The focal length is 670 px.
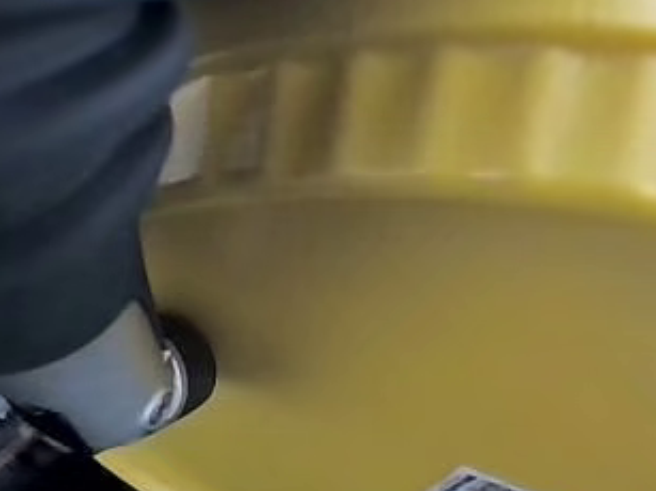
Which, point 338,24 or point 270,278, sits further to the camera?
point 270,278

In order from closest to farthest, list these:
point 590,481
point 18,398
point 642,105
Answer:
point 642,105
point 18,398
point 590,481

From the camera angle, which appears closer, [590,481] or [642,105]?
[642,105]

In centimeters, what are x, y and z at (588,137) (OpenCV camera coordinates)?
(2.5, -1.0, 6.5)

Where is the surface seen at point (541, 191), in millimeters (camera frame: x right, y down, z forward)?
(20, -5, 65)

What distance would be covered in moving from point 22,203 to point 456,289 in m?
0.068

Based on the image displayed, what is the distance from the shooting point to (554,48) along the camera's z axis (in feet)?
0.220

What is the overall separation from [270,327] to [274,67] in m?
0.063

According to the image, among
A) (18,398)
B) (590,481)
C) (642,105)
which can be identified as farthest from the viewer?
(590,481)

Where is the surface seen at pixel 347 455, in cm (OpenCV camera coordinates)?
(0.5, 5.0, 16.1)

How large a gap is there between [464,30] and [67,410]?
0.237 ft

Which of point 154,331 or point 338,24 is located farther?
point 154,331

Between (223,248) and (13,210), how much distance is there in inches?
2.12

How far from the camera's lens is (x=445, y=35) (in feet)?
0.228

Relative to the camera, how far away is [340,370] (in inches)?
5.31

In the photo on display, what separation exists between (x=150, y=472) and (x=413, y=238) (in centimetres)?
10.0

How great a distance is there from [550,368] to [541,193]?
0.060 m

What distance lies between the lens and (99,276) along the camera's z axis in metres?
0.075

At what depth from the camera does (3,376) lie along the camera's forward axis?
0.271 feet

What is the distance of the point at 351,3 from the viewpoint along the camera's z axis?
0.244 ft

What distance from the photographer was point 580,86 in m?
0.066

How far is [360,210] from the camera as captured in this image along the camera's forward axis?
0.316 feet

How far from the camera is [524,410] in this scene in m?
0.127
